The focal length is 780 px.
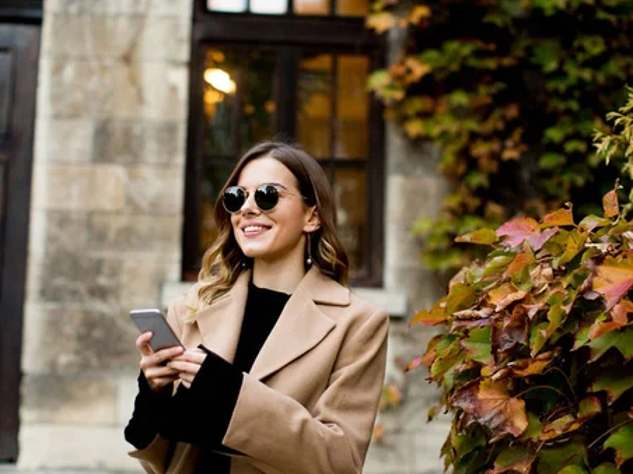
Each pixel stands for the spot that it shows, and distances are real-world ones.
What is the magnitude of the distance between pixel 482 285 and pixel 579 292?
0.38 m

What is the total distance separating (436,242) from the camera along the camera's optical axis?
506 cm

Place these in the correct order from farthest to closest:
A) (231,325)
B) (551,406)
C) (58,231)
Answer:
(58,231) → (231,325) → (551,406)

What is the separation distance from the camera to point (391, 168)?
5.25m

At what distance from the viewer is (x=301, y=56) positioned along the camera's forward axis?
5415 mm

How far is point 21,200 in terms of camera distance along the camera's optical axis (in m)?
5.23

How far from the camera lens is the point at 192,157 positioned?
17.3 ft

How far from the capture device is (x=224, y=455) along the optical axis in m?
2.02

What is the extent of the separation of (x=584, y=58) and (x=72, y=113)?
334cm

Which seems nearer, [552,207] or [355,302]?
[355,302]

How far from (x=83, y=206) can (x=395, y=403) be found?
7.85 feet

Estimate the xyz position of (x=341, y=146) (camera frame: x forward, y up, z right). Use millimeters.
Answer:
(5422, 633, 170)

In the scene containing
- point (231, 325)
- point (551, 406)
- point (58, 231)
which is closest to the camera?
point (551, 406)

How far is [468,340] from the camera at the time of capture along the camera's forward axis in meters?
1.81

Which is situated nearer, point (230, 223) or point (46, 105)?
point (230, 223)

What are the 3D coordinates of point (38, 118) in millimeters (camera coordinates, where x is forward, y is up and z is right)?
(5081, 783, -1828)

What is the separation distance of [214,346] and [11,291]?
3.51 m

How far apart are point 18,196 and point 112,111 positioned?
880 millimetres

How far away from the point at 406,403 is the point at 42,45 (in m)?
3.36

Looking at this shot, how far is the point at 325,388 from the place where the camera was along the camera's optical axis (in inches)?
82.5

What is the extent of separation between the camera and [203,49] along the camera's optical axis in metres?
5.36

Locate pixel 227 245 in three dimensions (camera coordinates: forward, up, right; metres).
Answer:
(2.45, -0.03, -0.28)

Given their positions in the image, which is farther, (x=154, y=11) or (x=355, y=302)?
(x=154, y=11)
